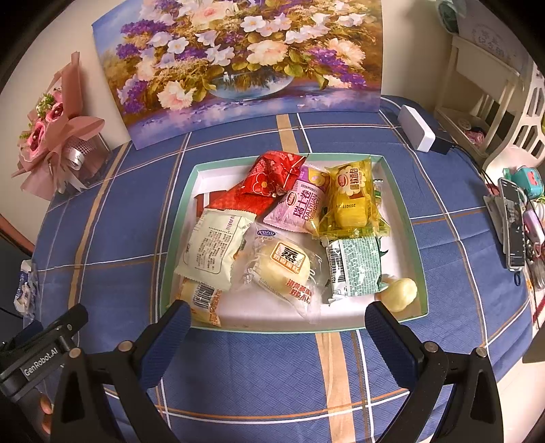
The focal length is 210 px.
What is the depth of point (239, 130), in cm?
37.9
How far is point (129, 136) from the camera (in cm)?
44.0
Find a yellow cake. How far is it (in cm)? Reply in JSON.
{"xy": [350, 197], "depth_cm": 19.1}
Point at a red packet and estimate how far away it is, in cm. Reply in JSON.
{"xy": [265, 184], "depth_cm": 25.0}
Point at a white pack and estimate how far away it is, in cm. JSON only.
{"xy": [213, 248], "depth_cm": 19.7}
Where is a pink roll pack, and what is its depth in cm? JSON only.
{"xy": [302, 204], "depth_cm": 23.4}
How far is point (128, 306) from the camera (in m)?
0.234
